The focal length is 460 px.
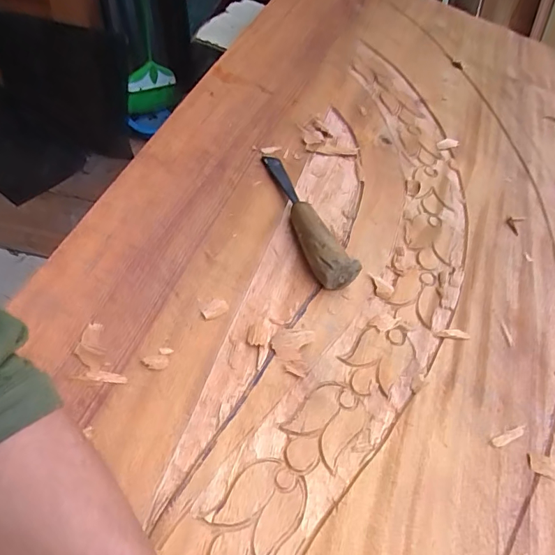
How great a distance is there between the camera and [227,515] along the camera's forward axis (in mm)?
346

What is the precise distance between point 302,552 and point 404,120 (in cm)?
59.4

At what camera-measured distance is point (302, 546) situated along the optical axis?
34.4 centimetres

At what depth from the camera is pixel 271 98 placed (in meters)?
0.65

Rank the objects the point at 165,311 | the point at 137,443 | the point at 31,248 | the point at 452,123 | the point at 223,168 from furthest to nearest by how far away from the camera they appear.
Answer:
the point at 31,248, the point at 452,123, the point at 223,168, the point at 165,311, the point at 137,443

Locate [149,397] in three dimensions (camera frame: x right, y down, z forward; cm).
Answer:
(-10.7, 10.0, 38.4)

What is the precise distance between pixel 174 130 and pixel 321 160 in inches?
7.54

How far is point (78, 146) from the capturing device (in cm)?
176.1

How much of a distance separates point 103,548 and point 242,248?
298 mm

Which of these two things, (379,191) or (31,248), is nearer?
(379,191)

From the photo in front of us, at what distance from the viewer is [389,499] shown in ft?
1.23

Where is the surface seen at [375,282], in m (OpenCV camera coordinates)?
(0.108, 0.005, 0.501)

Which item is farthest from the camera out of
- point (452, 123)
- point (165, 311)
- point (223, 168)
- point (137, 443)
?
point (452, 123)

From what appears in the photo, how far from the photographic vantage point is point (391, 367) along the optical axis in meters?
0.45

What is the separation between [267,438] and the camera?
15.17 inches

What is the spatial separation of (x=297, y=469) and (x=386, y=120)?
52.6cm

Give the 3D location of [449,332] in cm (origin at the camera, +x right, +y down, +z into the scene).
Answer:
(18.3, 5.9, 48.2)

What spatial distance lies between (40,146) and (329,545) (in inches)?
74.16

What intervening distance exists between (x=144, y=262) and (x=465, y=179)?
0.46 metres

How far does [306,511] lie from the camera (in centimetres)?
35.9

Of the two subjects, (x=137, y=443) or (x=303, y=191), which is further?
(x=303, y=191)

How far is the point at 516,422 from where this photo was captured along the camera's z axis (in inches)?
17.18

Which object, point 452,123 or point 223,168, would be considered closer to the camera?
point 223,168
